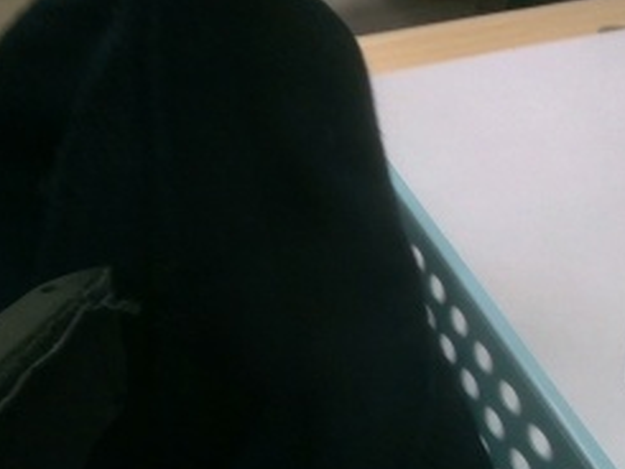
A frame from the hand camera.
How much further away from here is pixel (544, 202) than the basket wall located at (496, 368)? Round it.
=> 17 cm
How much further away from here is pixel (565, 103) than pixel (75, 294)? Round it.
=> 33 cm
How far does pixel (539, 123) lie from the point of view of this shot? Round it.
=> 39 cm
